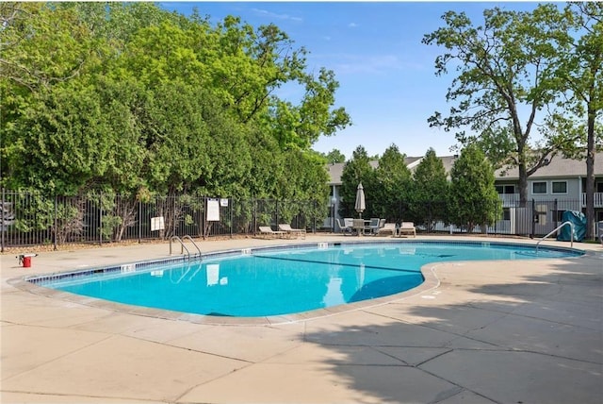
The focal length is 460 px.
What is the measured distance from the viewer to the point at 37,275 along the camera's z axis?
9.28 metres

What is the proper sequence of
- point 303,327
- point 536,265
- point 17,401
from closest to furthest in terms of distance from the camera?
1. point 17,401
2. point 303,327
3. point 536,265

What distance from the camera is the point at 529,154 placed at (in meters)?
26.3

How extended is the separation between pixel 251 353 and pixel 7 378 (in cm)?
196

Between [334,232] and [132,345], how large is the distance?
75.5ft

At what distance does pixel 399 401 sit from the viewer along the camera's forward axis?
3.17 metres

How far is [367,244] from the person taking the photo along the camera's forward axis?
19.8 metres

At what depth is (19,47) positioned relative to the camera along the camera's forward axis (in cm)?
1941

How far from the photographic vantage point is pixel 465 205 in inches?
944

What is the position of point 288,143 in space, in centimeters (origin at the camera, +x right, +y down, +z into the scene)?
(-83, -377, 2962)

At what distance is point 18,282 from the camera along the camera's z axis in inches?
326

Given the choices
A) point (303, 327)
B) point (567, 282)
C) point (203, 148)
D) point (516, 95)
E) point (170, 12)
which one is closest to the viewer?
point (303, 327)

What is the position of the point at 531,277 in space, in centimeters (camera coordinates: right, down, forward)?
(466, 153, 922)

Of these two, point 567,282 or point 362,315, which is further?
point 567,282

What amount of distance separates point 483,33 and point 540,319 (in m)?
23.9

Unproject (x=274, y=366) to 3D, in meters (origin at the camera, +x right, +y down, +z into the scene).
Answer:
(-0.23, 1.40, 3.89)

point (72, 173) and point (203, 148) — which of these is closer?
point (72, 173)

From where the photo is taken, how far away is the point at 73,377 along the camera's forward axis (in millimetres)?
3607

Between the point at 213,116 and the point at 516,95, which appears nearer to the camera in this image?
the point at 213,116

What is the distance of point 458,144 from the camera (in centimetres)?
2798

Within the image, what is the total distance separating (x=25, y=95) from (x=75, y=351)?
22912 millimetres

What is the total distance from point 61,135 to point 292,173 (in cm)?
1232

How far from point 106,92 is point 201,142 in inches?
164
